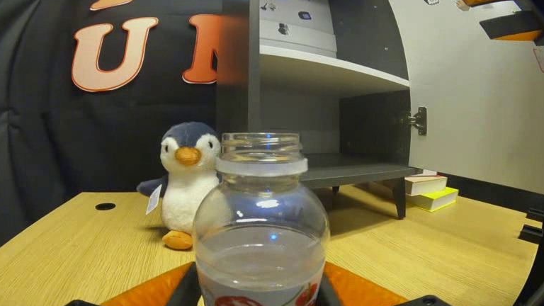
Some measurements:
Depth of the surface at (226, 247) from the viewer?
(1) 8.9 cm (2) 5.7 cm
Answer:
(1)
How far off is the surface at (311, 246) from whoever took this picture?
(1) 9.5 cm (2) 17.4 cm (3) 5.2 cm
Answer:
(1)
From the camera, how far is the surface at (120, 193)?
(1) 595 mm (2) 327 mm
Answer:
(1)
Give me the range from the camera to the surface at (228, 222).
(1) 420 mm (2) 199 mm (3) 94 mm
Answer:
(3)
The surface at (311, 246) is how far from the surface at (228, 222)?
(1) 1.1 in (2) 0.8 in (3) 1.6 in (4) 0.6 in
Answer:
(3)
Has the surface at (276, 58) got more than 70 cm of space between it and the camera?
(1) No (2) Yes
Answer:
(1)
